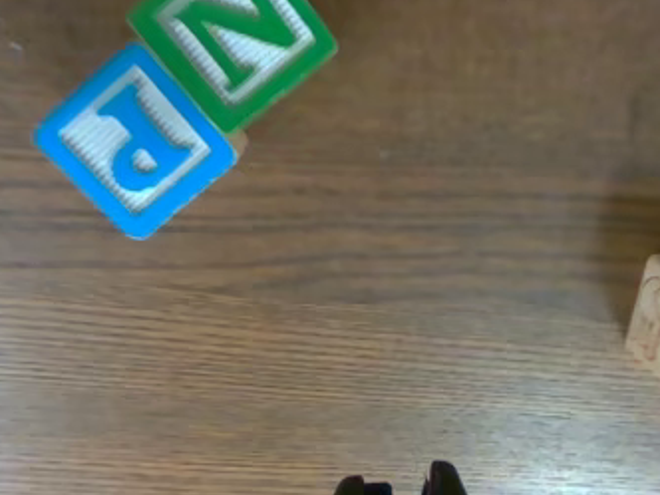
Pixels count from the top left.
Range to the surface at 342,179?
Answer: 172 millimeters
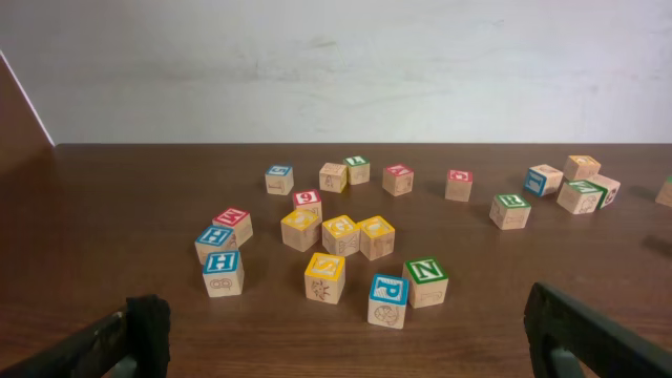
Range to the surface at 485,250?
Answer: 368 millimeters
